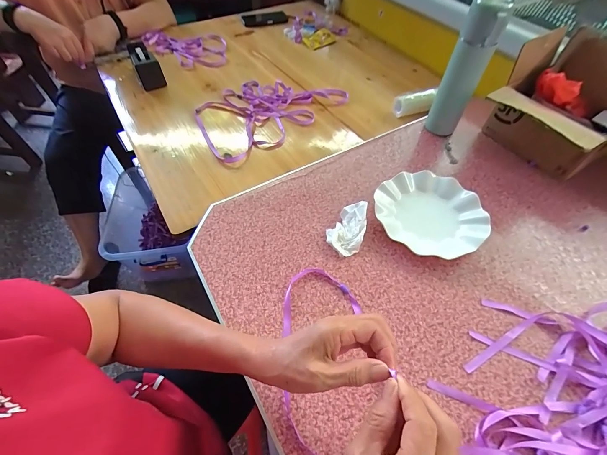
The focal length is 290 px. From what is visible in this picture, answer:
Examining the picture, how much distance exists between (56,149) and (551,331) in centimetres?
147.4

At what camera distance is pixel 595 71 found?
554mm

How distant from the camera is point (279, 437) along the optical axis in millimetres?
324

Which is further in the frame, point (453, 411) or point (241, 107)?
point (241, 107)

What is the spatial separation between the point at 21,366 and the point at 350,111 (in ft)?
2.502

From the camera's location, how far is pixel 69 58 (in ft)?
2.678

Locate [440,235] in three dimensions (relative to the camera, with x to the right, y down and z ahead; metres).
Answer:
(0.231, 0.014, 0.483)

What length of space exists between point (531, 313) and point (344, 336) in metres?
0.324

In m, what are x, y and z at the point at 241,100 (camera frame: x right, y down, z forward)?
(-0.163, -0.336, 0.773)

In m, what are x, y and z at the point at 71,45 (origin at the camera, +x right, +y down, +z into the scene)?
(-0.666, -0.523, 0.844)

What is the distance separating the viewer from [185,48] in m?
0.927

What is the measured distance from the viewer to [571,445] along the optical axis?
31.4cm

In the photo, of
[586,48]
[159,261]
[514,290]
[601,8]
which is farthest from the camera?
[601,8]

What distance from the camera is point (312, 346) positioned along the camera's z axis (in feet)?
0.872

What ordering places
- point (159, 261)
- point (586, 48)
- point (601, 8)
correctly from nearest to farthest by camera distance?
point (586, 48), point (159, 261), point (601, 8)

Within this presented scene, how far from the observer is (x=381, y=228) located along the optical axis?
50.1cm

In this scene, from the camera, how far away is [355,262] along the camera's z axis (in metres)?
0.461

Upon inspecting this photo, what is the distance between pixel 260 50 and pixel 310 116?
14.47 inches

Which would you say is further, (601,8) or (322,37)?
(601,8)

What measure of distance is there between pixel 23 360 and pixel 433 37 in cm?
131.4

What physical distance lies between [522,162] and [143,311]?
72.5 cm

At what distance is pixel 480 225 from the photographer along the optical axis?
1.571ft

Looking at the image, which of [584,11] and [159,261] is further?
[584,11]
